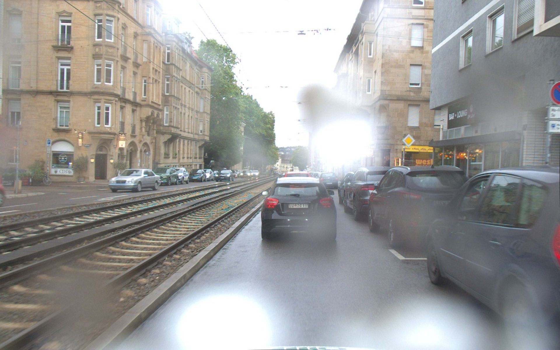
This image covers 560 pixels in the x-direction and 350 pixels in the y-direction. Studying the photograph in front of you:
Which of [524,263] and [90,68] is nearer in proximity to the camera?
[524,263]

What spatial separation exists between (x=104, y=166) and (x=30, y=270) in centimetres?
3677

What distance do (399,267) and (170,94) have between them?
5215cm

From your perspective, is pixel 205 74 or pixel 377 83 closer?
pixel 377 83

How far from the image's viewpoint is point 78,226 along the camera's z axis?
13.1 m

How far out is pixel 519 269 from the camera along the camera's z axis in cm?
410

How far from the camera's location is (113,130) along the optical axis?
4038cm

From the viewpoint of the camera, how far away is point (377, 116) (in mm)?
40361

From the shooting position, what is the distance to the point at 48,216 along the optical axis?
1396cm

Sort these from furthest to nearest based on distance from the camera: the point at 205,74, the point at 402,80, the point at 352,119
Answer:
the point at 205,74
the point at 352,119
the point at 402,80

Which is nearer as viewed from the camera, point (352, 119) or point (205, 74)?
point (352, 119)

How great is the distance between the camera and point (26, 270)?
22.6 feet

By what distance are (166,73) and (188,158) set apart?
55.7 ft

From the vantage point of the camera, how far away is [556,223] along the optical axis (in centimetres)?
371

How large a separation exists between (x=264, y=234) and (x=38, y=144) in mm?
36522

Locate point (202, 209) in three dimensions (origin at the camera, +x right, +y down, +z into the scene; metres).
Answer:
(-3.32, 1.43, 19.09)

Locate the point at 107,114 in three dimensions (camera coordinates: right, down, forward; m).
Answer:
(-16.68, -5.19, 44.26)

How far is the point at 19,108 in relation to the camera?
40596 millimetres

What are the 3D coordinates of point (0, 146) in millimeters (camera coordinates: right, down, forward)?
(-24417, -2074, 40434)

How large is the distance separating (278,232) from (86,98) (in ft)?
114

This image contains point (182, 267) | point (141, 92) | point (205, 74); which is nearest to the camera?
point (182, 267)

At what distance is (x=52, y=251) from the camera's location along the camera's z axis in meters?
8.51

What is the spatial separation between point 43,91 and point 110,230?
34085 millimetres
